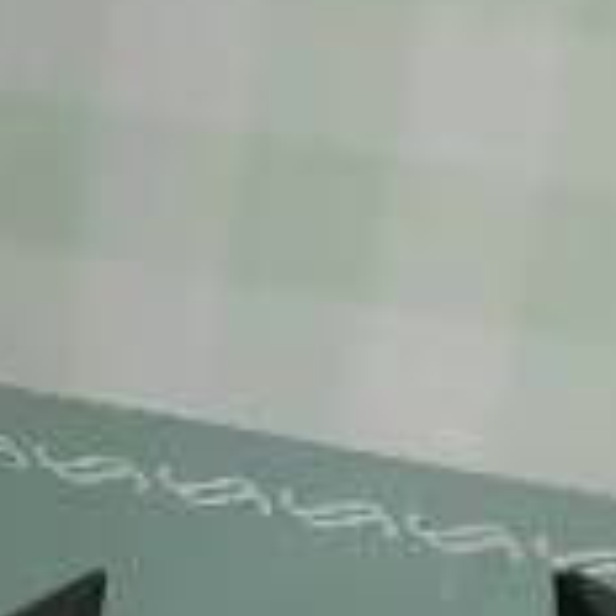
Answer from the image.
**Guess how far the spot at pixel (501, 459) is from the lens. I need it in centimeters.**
33.3 cm

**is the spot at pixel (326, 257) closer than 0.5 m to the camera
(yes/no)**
Yes

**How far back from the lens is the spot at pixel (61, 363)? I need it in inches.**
13.5 in

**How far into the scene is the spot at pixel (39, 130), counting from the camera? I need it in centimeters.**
33.5 cm

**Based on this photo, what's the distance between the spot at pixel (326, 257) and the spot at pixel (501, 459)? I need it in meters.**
0.074 m

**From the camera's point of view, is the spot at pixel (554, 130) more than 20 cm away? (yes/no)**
Yes

